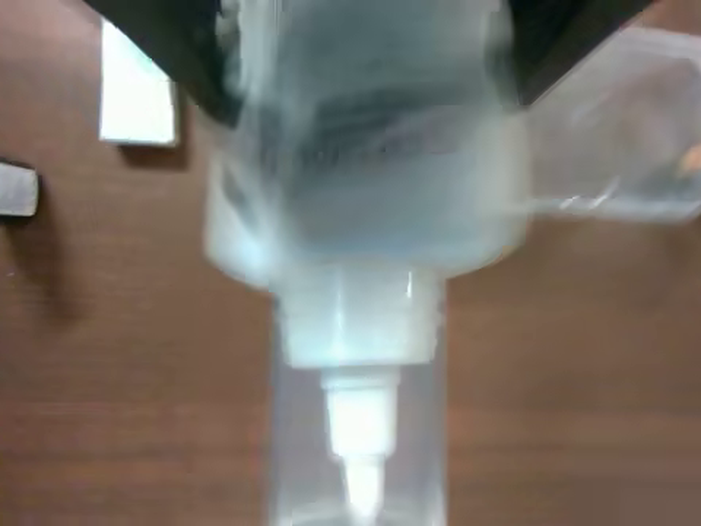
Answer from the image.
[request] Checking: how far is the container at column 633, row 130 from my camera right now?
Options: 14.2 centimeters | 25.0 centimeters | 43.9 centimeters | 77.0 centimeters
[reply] 43.9 centimeters
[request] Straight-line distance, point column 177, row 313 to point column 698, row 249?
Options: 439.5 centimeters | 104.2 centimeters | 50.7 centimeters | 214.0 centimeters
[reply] 50.7 centimeters
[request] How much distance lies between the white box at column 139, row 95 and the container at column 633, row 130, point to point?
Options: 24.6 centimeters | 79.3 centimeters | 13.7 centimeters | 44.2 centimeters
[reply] 44.2 centimeters
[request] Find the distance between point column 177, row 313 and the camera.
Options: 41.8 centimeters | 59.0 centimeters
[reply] 41.8 centimeters
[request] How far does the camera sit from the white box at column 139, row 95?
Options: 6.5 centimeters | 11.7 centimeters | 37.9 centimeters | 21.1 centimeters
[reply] 37.9 centimeters
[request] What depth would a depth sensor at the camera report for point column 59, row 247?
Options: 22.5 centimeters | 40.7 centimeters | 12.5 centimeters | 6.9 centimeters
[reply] 40.7 centimeters
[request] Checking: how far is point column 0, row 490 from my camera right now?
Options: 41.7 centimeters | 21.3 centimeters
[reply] 41.7 centimeters
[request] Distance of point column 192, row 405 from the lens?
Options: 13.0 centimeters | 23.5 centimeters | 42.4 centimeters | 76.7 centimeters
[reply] 42.4 centimeters
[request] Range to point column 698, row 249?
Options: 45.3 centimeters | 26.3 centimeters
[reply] 45.3 centimeters
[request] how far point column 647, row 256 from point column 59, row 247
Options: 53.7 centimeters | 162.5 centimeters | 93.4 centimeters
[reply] 53.7 centimeters
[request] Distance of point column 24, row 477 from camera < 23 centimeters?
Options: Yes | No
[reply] No
